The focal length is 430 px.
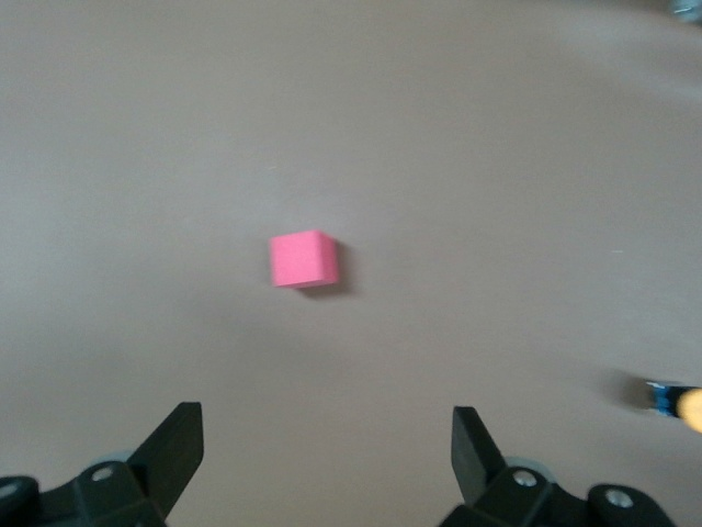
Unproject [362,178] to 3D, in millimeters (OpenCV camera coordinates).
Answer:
(10, -115, 546)

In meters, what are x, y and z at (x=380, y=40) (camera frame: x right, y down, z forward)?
(0.034, -0.300, 0.557)

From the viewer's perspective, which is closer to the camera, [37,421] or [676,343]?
[676,343]

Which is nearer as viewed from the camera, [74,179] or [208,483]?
[208,483]

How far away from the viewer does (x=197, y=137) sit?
2.042 ft

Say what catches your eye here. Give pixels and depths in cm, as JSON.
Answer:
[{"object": "button", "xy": [677, 403], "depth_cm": 40.4}]

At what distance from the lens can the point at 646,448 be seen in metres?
0.435

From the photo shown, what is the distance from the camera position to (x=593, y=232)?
1.532ft

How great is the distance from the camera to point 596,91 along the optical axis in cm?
47.9

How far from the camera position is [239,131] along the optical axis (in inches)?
23.77

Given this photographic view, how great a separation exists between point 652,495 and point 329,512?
1.154ft

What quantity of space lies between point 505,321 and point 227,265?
14.53 inches

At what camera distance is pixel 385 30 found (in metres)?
0.556

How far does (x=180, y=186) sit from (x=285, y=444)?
39.3 centimetres

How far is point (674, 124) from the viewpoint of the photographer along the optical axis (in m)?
0.455

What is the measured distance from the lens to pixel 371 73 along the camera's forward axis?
1.824 feet

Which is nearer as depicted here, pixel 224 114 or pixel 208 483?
pixel 208 483

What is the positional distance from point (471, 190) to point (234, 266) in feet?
1.076
